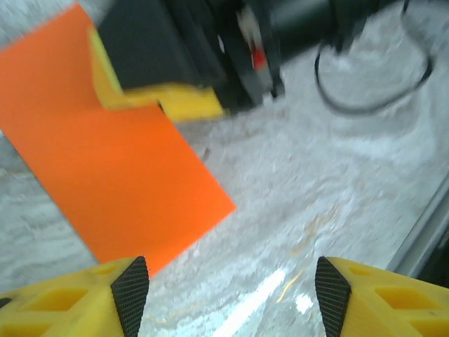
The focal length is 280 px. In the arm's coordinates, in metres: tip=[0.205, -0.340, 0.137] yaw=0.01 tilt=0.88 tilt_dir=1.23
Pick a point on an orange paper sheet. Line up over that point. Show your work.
Orange paper sheet: pixel (125, 178)
Where the gripper would land: (167, 273)
Offset right in the picture: about -0.038 m
Offset up in the picture: about 0.060 m
Picture right, in the arm's axes = (cos(yaw), sin(yaw)) = (cos(0.01), sin(0.01)) = (1.000, 0.010)
Picture up, in the arm's axes = (-sin(yaw), cos(yaw)) = (-0.010, 1.000)
Move = offset right * picture right + offset up * picture up = -0.038 * (1.000, 0.010) + 0.060 * (-0.010, 1.000) = (-0.039, 0.060) m
New position = tip + move = (0.205, -0.340) + (-0.039, 0.060) = (0.166, -0.280) m
Distance to move = sqrt((-0.039)^2 + 0.060^2) = 0.072 m
Lined up before moving (within 0.02 m)? 0.072 >= 0.02, so no
